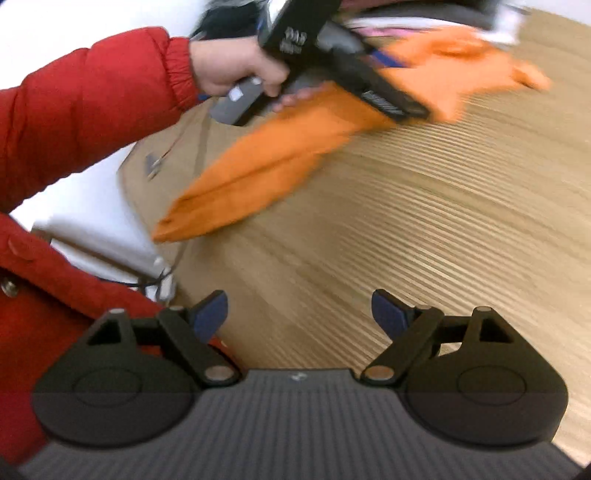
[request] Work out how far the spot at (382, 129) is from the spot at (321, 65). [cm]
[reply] They're about 10.6 cm apart.
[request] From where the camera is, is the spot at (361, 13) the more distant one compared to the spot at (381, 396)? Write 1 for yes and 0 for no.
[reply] 1
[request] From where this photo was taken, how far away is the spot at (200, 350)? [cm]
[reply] Depth: 7.0 cm.
